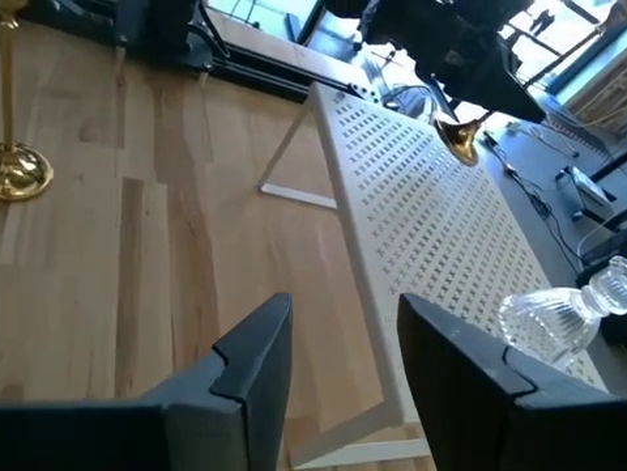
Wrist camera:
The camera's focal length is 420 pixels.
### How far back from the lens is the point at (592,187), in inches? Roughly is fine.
Estimated at 127 in.

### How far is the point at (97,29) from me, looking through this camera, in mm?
527 mm, roughly.

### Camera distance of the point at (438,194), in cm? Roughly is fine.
Roughly 41 cm from the viewpoint.

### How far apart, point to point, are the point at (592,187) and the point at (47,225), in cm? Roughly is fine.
372 cm

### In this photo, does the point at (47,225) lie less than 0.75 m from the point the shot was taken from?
Yes

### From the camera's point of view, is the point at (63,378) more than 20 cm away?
Yes

